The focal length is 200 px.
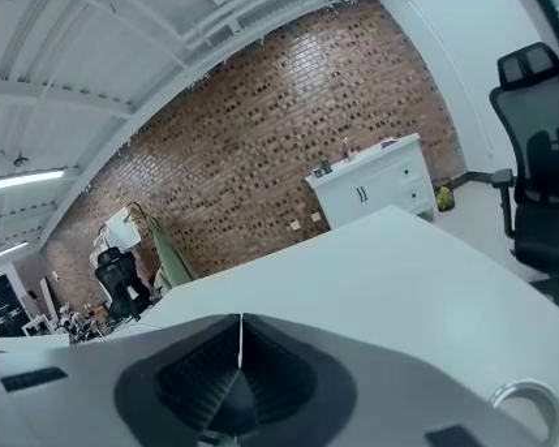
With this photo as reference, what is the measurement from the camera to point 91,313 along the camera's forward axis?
2482 millimetres

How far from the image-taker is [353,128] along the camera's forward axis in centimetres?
186.1

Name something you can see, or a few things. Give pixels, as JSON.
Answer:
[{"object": "small shiny ring", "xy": [528, 400]}]

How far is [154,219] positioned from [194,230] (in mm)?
525

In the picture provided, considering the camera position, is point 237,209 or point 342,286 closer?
point 342,286

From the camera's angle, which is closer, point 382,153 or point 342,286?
point 342,286

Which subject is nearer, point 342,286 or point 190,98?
point 342,286

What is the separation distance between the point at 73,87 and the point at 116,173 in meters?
1.36

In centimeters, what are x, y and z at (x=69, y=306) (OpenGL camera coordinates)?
(-564.5, -247.5, -335.3)

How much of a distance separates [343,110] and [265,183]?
1104mm

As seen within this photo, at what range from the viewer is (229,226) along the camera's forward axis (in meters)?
2.27

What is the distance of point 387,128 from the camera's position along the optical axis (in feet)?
5.97

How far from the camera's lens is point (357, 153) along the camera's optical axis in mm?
1910

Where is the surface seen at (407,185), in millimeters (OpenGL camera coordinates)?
(1061, 297, -1529)

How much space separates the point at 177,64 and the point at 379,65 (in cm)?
231.5

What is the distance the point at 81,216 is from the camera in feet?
8.22

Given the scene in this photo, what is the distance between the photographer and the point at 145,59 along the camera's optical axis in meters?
1.44

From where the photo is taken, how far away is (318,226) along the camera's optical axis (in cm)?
217.3
